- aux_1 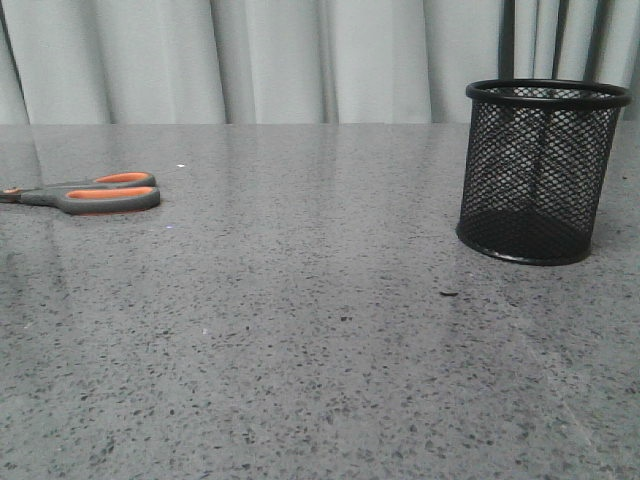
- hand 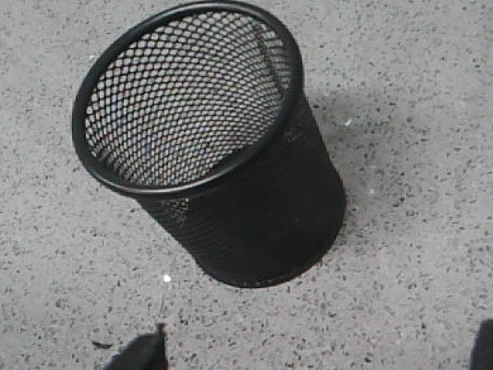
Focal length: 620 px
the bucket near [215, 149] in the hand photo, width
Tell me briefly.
Approximately 8.2 cm.

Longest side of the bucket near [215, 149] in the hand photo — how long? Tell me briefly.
Around 12.3 cm long.

